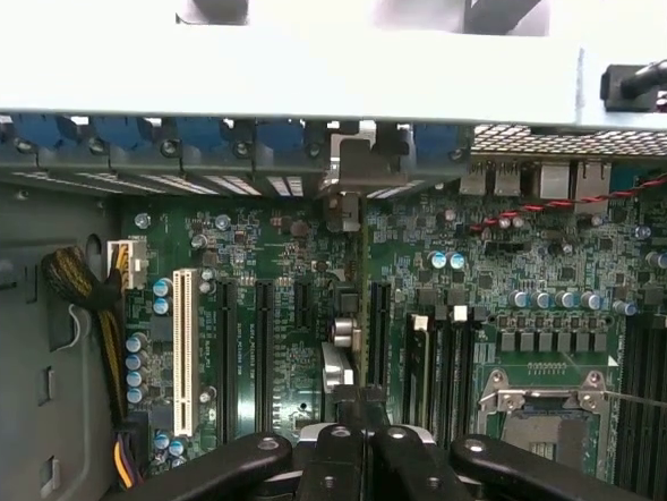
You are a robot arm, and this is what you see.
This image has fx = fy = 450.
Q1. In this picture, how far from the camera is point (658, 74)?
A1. It's about 0.084 m away.

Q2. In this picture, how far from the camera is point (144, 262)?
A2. It's about 0.221 m away.

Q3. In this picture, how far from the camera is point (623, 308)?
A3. It's about 0.244 m away.

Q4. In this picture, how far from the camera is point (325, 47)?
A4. It's about 0.086 m away.

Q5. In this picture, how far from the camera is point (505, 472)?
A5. It's about 0.090 m away.

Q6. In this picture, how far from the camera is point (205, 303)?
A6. It's about 0.234 m away.

